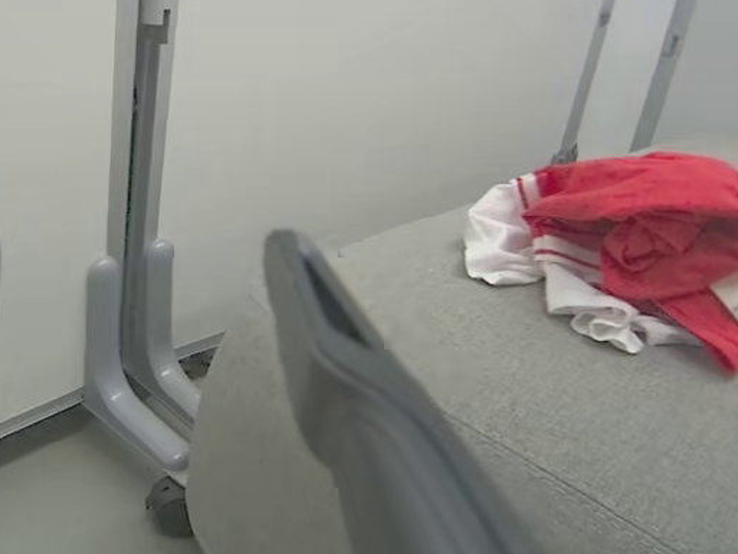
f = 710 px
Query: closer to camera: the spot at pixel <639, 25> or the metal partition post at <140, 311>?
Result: Weighing the spot at pixel <639, 25> against the metal partition post at <140, 311> for camera distance, the nearer is the metal partition post at <140, 311>.
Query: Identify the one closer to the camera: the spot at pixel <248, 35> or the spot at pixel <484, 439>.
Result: The nearer to the camera, of the spot at pixel <248, 35> and the spot at pixel <484, 439>, is the spot at pixel <484, 439>.
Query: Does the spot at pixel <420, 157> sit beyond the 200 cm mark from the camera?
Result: no
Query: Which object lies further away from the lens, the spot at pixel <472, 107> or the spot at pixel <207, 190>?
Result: Of the spot at pixel <472, 107> and the spot at pixel <207, 190>, the one sitting further away is the spot at pixel <472, 107>.
